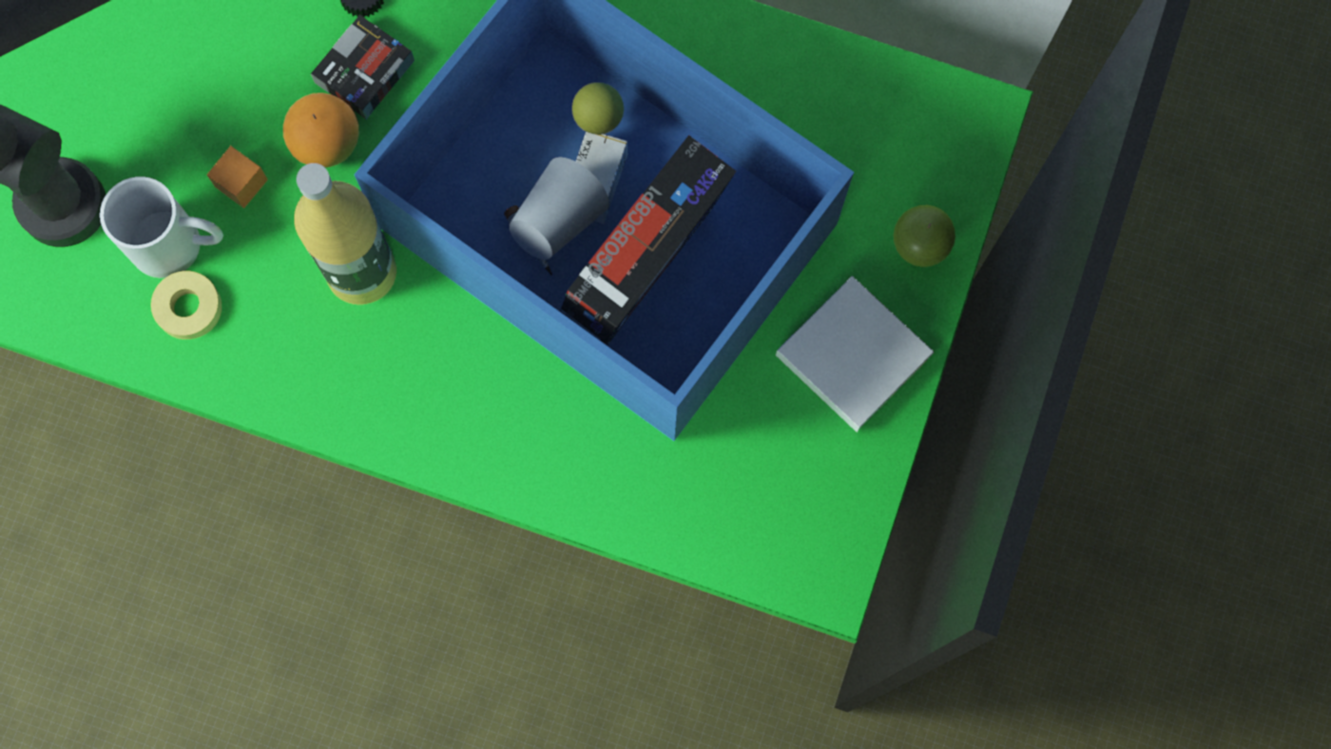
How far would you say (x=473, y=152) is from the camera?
80.84 inches

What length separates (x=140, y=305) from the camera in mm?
2013

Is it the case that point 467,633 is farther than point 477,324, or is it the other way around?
point 467,633

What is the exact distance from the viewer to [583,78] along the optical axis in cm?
207.4

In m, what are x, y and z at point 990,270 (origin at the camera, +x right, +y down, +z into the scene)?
(0.440, -0.141, 2.539)

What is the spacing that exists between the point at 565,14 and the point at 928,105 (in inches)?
16.30

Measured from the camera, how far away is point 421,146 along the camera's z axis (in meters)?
1.967

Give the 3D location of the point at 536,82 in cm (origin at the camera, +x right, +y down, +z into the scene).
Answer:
(-14.3, -32.4, 207.3)

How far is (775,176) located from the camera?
79.12 inches

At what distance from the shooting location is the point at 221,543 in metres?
2.707

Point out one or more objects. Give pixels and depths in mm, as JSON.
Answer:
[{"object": "bottle", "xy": [343, 237], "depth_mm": 1819}]

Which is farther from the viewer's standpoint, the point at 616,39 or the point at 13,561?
the point at 13,561

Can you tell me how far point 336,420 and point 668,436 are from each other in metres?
0.353

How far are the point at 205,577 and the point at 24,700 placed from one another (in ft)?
0.994

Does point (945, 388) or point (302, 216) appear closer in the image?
point (302, 216)

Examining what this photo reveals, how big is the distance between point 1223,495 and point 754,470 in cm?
104.9

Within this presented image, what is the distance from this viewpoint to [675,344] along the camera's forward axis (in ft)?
6.581

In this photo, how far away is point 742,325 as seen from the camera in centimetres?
187.1
